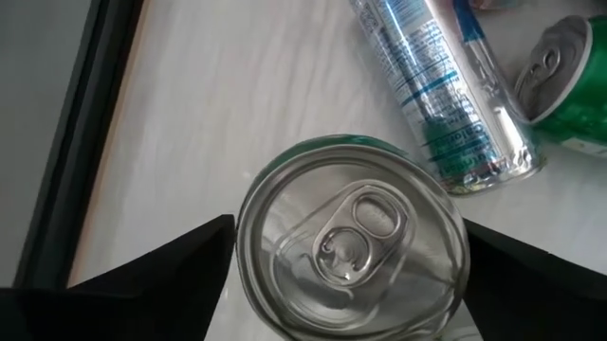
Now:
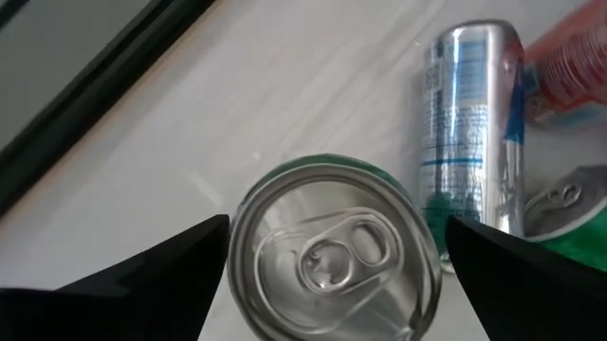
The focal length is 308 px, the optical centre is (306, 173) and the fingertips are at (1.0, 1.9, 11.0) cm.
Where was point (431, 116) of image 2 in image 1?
[386, 57]
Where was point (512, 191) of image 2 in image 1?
[497, 85]
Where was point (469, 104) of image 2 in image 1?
[417, 26]
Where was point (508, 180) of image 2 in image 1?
[489, 77]
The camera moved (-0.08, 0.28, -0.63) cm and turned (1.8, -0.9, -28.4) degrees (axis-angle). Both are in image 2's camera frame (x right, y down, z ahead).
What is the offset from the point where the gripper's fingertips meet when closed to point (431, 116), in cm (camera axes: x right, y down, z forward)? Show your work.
In image 1: (386, 57)
Lens distortion: small
Corrected for the turn = (386, 57) rotated by (-1.8, 0.9, 28.4) degrees = (433, 120)
Disparity in y = 120 - 116 = 4 px, too small to triangulate
Depth by eye ≈ 17.1 cm
Right of the camera = (x - centre x) * depth / focal length = (431 - 306) * 17.1 / 308 = 6.9 cm
Down from the camera = (y - centre y) * depth / focal length = (116 - 173) * 17.1 / 308 = -3.2 cm
Offset = (right, down, depth) - fingertips = (6.9, -3.2, 17.1) - (1.0, 1.9, 11.0) = (5.9, -5.1, 6.1) cm
Would closing now pinch that exact spot? no
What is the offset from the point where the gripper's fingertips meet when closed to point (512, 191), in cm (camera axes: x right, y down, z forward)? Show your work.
In image 1: (497, 85)
Lens distortion: small
Corrected for the turn = (497, 85) rotated by (-1.8, 0.9, 28.4) degrees = (520, 197)
Disparity in x = 520 - 512 = 8 px, too small to triangulate
Depth by eye ≈ 14.3 cm
Right of the camera ≈ 9.7 cm
Down from the camera ≈ 0.9 cm
Offset = (right, down, depth) - fingertips = (9.7, 0.9, 14.3) - (1.0, 1.9, 11.0) = (8.7, -1.0, 3.3) cm
Would closing now pinch that exact spot? no
